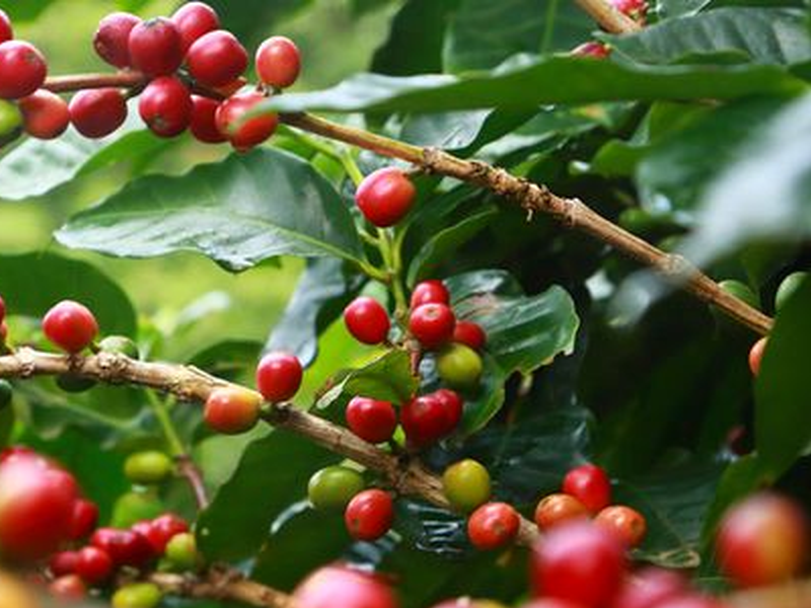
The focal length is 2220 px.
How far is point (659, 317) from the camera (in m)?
0.618
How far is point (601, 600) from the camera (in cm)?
31.2
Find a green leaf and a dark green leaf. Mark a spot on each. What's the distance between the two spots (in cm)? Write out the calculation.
Green leaf: at (540, 86), depth ≈ 39.7 cm
Dark green leaf: at (222, 215), depth ≈ 56.6 cm
Offset in the image plane ≈ 6.7 cm
Depth offset = 56.6 - 39.7 = 16.9 cm
Straight-line distance = √(offset in the image plane² + depth offset²) = √(6.7² + 16.9²) = 18.2 cm
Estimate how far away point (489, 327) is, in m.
0.536
